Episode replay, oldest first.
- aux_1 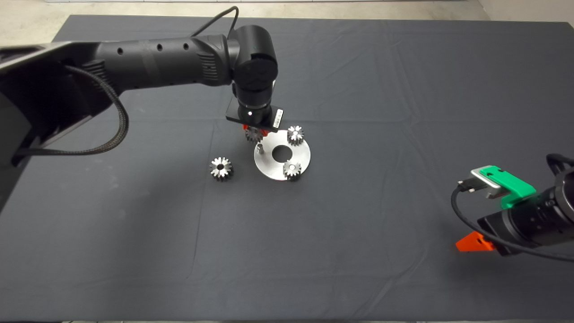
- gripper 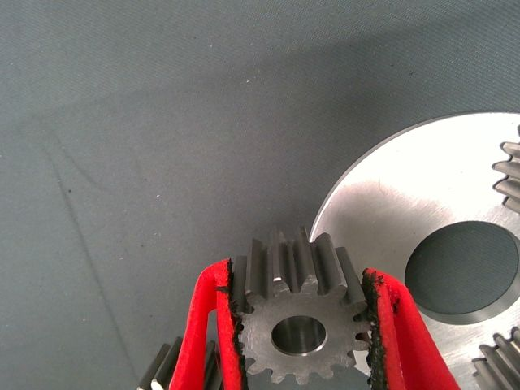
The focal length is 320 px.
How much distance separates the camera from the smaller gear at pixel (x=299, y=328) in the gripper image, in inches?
Roughly 3.5 inches from the viewpoint.
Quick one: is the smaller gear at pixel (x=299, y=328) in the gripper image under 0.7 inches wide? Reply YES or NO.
NO.
